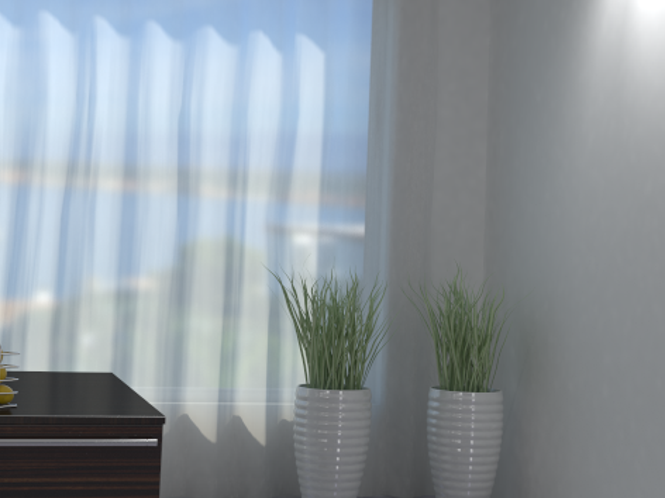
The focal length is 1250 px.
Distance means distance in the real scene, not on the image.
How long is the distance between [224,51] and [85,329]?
1.67 metres

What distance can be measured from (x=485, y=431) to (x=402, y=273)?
1070 millimetres

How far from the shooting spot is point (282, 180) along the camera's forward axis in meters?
6.84

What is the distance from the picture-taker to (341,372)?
638 cm

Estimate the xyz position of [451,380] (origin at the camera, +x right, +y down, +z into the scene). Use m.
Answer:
(0.61, 0.68, 6.51)

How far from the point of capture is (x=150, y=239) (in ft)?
21.9

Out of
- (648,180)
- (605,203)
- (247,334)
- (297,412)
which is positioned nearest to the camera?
(648,180)

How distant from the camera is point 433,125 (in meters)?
7.08

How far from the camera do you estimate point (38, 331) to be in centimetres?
649

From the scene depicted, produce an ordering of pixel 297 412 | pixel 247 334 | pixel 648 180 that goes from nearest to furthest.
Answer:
pixel 648 180 < pixel 297 412 < pixel 247 334

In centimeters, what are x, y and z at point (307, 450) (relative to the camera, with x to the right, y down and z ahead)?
(-12, 100, 628)

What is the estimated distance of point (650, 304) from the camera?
17.9 ft

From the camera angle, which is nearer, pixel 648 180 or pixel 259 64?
pixel 648 180

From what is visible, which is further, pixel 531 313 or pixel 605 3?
pixel 531 313

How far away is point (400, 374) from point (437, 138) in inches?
53.8

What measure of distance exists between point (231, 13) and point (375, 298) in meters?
1.74

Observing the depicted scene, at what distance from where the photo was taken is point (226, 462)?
677 centimetres

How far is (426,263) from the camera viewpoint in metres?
7.08

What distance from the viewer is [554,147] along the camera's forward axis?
252 inches

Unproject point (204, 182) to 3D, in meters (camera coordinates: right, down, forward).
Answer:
(-0.69, -0.36, 6.76)

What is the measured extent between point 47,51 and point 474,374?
2.79m

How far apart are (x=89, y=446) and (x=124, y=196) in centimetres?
356

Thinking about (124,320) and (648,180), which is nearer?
(648,180)
